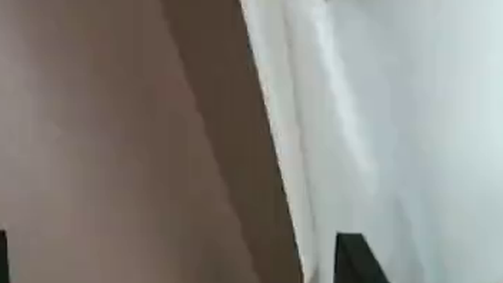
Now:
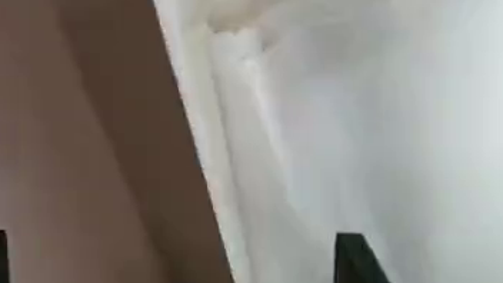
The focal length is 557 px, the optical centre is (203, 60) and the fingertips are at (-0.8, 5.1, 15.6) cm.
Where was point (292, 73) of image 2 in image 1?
[346, 21]
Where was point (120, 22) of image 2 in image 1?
out of view
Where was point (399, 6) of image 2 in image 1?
out of view
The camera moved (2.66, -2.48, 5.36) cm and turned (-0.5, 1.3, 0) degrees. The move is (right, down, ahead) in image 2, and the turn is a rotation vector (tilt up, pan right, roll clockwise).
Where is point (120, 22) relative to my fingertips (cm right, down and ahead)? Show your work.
In image 1: out of view, so can't triangulate
Depth ≈ 21.5 cm
Right of the camera = (x - centre x) × depth / focal length = (120 - 203) × 21.5 / 557 = -3.2 cm
Down from the camera = (y - centre y) × depth / focal length = (22 - 60) × 21.5 / 557 = -1.5 cm
From the fingertips = (right, down, depth) - fingertips = (-3.2, -1.5, 21.5) - (-0.8, 5.1, 15.6) = (-2.4, -6.6, 5.9) cm
Between the fingers? no
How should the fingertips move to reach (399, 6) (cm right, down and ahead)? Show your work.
In image 1: out of view, so can't triangulate
Depth ≈ 22.4 cm
Right of the camera = (x - centre x) × depth / focal length = (399 - 203) × 22.4 / 557 = 7.9 cm
Down from the camera = (y - centre y) × depth / focal length = (6 - 60) × 22.4 / 557 = -2.2 cm
From the fingertips = (right, down, depth) - fingertips = (7.9, -2.2, 22.4) - (-0.8, 5.1, 15.6) = (8.7, -7.3, 6.8) cm
Between the fingers? no
